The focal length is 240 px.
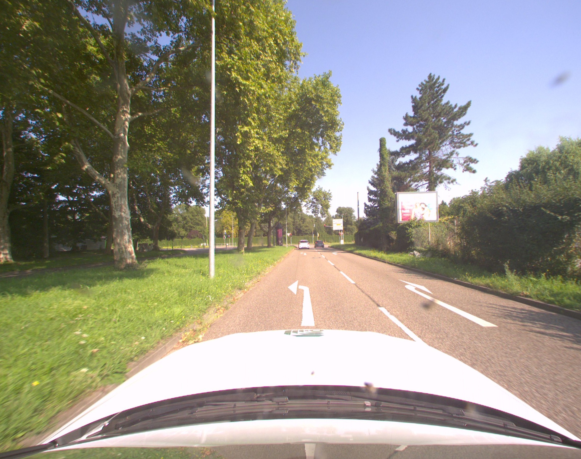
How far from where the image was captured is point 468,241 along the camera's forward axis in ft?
35.0

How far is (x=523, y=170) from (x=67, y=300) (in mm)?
33750

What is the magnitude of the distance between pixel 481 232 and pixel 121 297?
11858mm

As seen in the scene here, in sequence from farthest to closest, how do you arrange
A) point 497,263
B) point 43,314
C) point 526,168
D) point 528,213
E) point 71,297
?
1. point 526,168
2. point 497,263
3. point 528,213
4. point 71,297
5. point 43,314

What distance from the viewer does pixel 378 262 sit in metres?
14.8

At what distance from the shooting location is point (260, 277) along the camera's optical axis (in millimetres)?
9316

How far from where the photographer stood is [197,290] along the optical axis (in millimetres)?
5629

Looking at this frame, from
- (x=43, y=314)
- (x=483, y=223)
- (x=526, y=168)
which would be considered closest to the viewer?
(x=43, y=314)

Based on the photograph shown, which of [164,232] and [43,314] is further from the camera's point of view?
[164,232]

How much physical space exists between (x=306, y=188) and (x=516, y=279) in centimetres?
2836

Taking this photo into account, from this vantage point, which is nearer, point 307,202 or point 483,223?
point 483,223

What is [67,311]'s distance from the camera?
13.3 feet

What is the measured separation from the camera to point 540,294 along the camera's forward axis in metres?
5.27

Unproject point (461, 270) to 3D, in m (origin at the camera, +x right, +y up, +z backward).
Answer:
(6.47, -1.52, -8.81)

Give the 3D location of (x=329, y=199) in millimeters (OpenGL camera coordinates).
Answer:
(7349, 5410, -44696)

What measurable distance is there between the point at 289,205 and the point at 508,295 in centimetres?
4292

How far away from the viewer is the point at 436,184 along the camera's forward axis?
2369 centimetres

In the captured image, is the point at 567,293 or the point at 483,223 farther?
the point at 483,223

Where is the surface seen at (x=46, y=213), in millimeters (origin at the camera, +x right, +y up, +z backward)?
(-26033, 1605, -27130)

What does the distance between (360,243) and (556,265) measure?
34.9 meters

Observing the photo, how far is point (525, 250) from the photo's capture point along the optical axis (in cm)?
728

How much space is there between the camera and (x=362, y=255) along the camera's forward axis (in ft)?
69.5

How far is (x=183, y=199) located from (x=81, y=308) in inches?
1671
